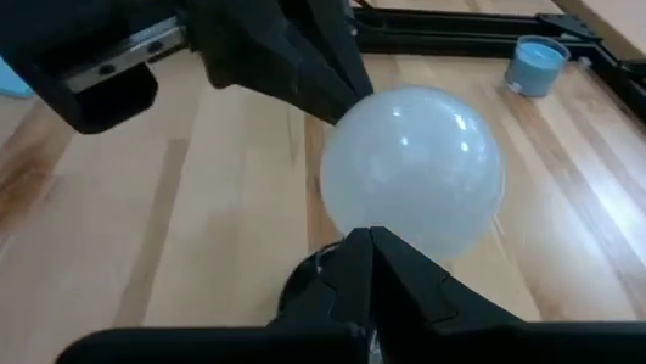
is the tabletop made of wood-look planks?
yes, it has a wood plank look

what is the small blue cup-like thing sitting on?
it's sitting on the wooden table.

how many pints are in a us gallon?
8 pints

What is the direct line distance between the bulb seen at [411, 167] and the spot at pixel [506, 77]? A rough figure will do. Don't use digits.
Thirteen inches

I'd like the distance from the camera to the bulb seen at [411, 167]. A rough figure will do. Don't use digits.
Five inches

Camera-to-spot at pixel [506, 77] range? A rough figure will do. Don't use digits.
Sixteen inches

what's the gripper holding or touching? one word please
bulb

